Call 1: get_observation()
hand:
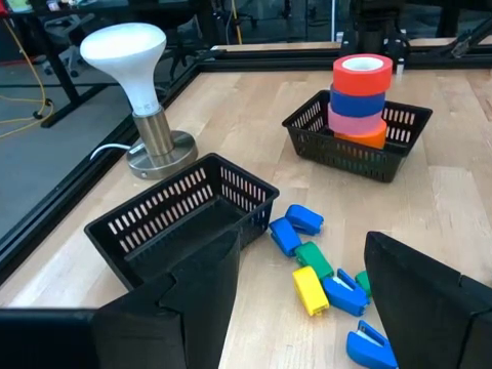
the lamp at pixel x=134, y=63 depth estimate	383 mm.
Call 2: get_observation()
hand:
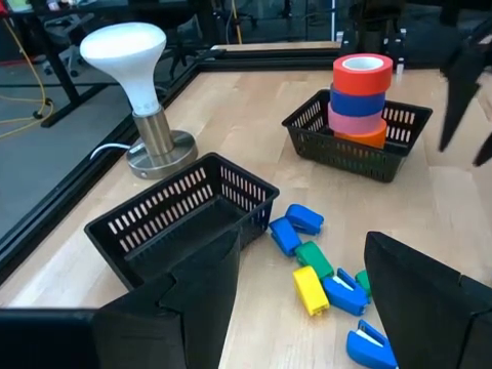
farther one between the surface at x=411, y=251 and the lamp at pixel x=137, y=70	The lamp at pixel x=137, y=70.
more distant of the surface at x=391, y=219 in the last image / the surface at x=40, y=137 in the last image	The surface at x=40, y=137 in the last image.
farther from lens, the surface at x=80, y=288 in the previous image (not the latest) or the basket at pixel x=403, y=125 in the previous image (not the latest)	The basket at pixel x=403, y=125 in the previous image (not the latest).
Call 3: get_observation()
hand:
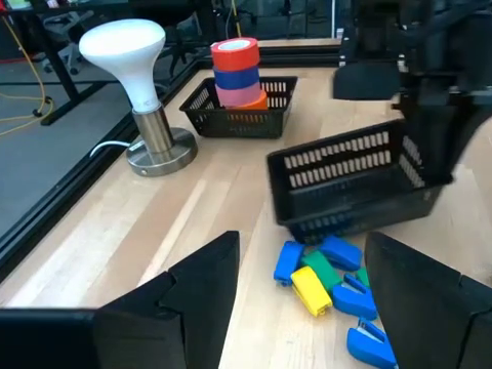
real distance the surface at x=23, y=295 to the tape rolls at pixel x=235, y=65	352 mm.
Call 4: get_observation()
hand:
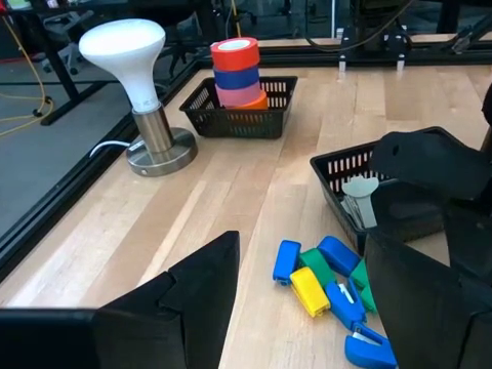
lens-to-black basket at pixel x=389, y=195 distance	366 mm.
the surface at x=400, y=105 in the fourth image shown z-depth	515 mm.
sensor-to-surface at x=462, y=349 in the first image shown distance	56 mm.
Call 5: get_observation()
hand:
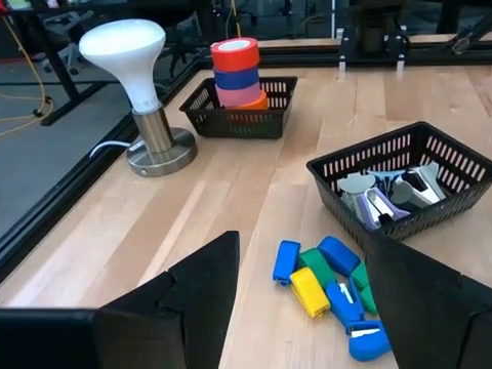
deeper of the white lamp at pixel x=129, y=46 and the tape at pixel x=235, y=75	The tape.
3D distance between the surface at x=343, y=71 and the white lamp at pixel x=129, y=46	424 mm.
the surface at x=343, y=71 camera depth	640 mm.
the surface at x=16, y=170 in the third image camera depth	2371 mm.
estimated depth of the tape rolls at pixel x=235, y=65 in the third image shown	439 mm.
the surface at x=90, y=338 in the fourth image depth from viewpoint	37 mm.
